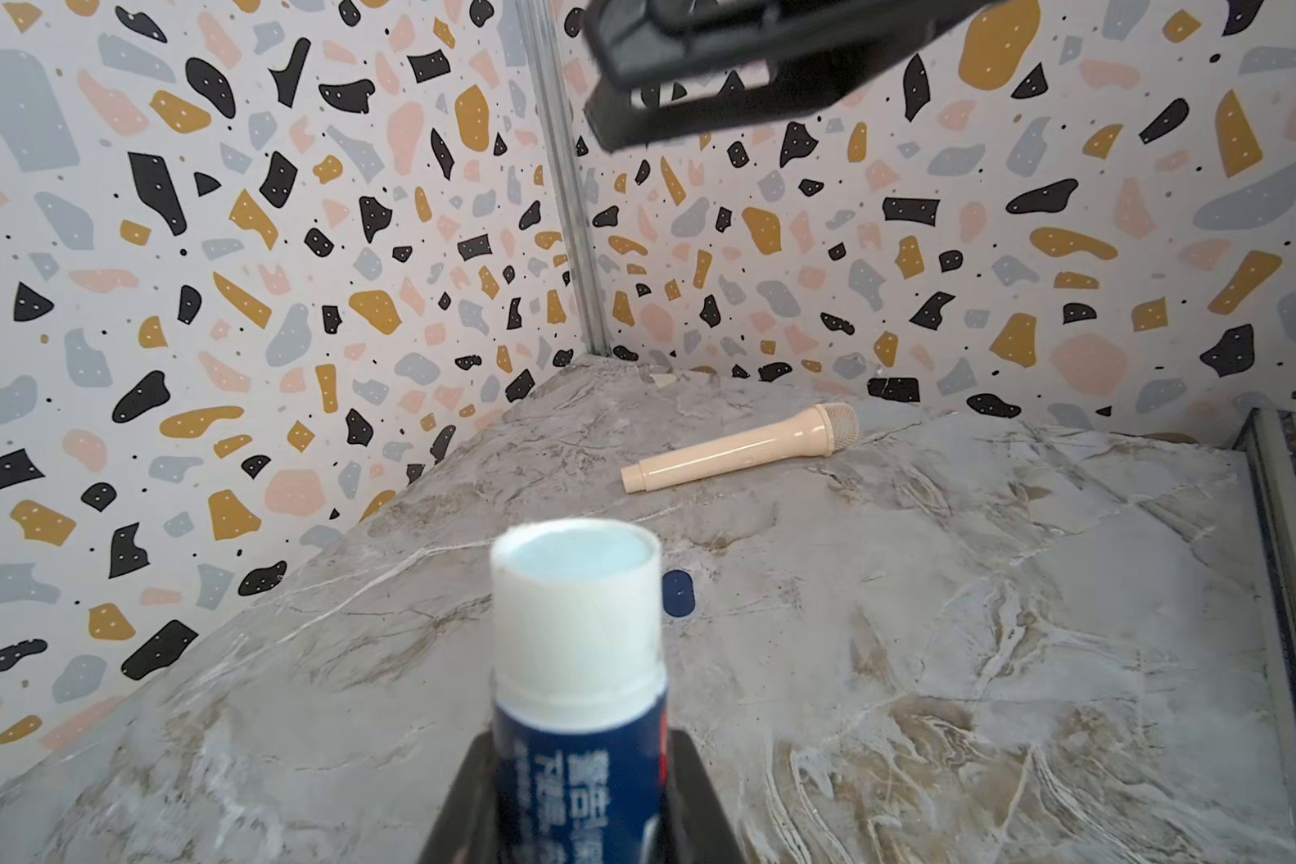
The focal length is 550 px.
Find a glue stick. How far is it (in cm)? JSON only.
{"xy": [597, 653], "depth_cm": 6.5}
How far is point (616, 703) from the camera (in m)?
0.066
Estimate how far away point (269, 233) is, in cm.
52.5
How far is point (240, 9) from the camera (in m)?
0.473
